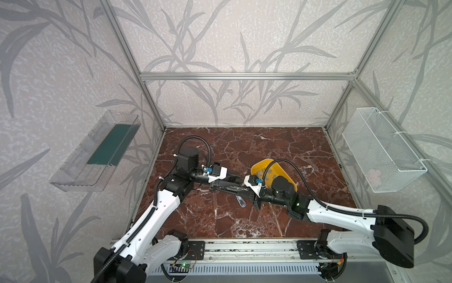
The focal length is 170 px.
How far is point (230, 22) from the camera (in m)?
0.787
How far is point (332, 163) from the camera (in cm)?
106.1
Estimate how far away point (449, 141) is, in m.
0.566
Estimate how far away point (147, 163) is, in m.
1.080
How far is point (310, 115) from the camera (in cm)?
122.8
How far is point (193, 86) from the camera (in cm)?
103.5
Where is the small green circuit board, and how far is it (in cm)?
(184, 265), 72.3 cm
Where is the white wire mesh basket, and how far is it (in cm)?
(395, 169), 60.9 cm
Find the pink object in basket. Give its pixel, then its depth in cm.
(374, 176), 74.5 cm
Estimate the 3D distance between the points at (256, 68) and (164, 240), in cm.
89.8
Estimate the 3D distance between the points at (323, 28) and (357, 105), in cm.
46.4
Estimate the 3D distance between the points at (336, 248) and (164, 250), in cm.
59.2
